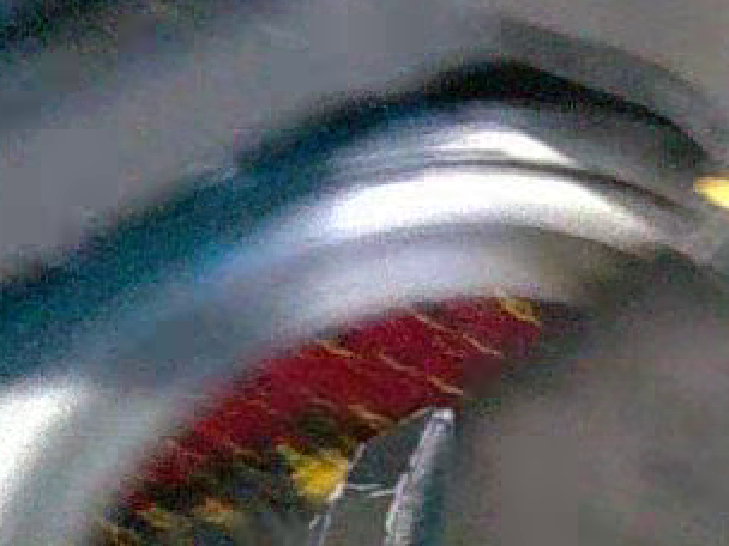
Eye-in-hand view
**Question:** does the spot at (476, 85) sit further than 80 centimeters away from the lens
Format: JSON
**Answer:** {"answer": false}

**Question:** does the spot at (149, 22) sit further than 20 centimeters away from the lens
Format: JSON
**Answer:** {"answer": true}

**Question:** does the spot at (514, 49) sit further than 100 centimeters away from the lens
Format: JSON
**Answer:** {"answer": false}

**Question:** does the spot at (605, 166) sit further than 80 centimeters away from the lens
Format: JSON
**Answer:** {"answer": false}

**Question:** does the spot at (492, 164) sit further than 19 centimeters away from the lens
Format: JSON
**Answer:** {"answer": true}

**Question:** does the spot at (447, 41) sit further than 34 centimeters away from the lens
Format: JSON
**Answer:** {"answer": true}

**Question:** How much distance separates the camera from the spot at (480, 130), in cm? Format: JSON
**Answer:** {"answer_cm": 45.7}

